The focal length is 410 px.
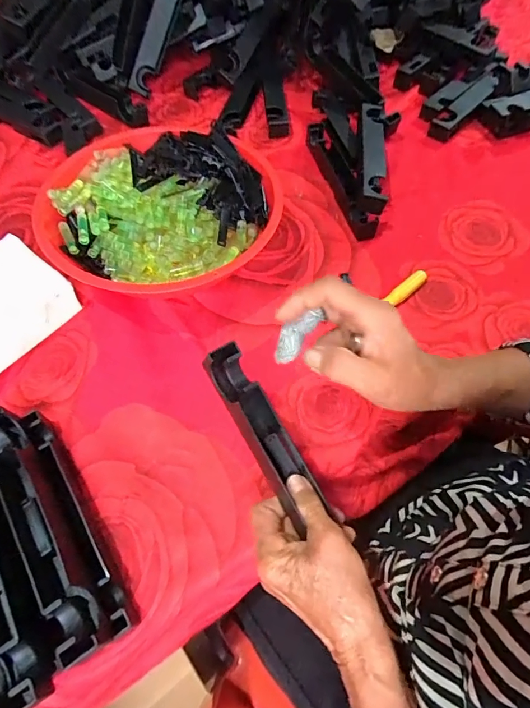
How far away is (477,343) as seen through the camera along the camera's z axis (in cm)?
43.6

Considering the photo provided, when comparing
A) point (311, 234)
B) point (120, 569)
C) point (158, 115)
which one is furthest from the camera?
point (158, 115)

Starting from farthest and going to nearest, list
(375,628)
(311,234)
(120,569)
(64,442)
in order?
(311,234) → (64,442) → (120,569) → (375,628)

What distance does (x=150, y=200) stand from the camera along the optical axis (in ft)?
1.539

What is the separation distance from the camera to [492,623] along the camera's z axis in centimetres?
21.7

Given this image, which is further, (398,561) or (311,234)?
(311,234)

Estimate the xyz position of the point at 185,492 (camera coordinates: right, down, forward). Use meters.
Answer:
(-0.069, 0.119, 0.356)

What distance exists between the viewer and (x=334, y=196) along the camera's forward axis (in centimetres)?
54.1

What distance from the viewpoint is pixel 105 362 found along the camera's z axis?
401 millimetres

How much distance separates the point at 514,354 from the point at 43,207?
18.75 inches

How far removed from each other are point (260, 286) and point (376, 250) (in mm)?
158

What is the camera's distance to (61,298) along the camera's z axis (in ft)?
1.365

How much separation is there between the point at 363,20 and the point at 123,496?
0.753 meters

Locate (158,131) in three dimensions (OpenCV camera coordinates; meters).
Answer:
(-0.129, -0.269, 0.501)

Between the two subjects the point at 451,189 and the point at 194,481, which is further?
the point at 451,189

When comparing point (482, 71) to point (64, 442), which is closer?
point (64, 442)

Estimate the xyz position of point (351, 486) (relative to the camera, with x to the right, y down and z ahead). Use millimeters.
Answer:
(87, 132, 415)

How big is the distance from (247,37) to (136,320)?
0.481m

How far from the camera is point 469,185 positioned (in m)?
0.554

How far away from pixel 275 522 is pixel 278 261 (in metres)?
0.296

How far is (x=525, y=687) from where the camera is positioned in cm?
18.1

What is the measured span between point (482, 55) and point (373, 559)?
0.738 meters

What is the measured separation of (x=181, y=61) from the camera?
2.345 ft
